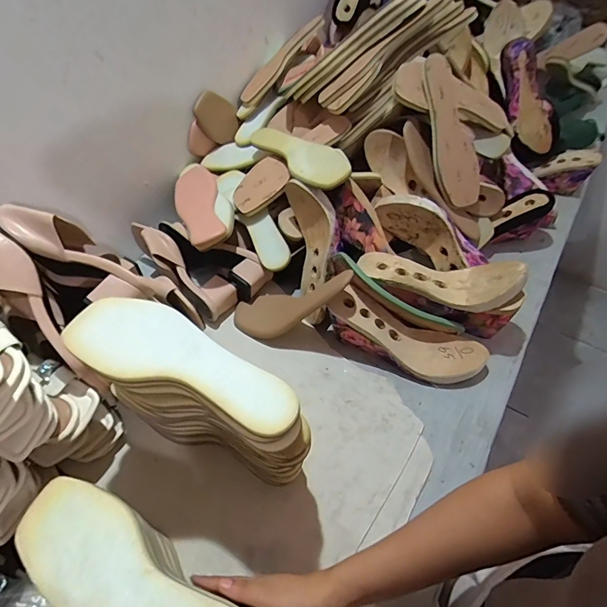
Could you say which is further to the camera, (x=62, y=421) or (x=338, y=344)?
(x=338, y=344)

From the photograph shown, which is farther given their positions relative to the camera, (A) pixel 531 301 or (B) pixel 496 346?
(A) pixel 531 301

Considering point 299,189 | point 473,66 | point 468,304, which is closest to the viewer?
point 468,304

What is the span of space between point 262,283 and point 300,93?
36.0cm

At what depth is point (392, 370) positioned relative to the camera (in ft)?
2.06

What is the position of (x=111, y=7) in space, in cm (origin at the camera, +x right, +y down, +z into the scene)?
(-26.7, -41.1, 57.1)

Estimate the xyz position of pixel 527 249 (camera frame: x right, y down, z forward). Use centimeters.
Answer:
(41.8, -10.0, 76.7)

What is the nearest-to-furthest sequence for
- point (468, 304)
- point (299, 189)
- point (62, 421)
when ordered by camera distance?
point (62, 421) → point (468, 304) → point (299, 189)

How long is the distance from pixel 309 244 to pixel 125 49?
400 millimetres

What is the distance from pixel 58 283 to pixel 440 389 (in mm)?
563

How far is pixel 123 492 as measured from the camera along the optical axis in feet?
1.73

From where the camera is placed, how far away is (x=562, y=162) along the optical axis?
0.81 meters

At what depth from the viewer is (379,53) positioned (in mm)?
705

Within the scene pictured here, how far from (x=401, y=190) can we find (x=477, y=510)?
1.775 feet

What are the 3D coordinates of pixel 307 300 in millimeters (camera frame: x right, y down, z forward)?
(7, -5, 633)

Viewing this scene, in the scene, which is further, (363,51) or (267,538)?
(363,51)

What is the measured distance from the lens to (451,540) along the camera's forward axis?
14.36 inches

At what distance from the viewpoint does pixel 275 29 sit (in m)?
0.87

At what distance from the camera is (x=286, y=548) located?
488 millimetres

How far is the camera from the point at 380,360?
63.8 cm

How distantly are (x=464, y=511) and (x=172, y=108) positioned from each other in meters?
0.74

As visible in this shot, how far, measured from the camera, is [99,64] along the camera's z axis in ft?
1.95

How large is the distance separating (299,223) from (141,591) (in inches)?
21.35
